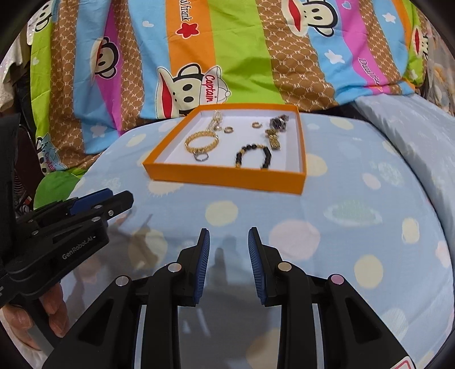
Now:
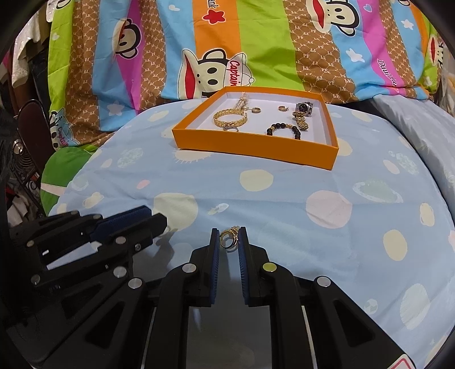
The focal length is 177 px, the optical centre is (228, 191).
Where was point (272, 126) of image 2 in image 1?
[242, 150]
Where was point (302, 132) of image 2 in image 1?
[274, 153]
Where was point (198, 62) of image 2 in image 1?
[173, 80]
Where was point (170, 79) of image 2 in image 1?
[148, 98]
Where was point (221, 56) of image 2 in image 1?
[196, 71]
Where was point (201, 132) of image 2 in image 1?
[169, 165]
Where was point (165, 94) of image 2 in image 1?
[143, 114]
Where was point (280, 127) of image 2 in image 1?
[251, 149]
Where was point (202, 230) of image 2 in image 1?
hidden
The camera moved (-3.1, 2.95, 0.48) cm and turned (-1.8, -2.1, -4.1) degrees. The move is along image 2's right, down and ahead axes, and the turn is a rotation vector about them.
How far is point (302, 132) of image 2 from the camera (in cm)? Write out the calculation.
Same point in image 1: (274, 153)
Lens distortion: too large to triangulate
Depth ≈ 23.5 cm
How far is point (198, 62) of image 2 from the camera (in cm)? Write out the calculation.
Same point in image 1: (173, 80)
Lens distortion: too large to triangulate
Depth ≈ 38.1 cm
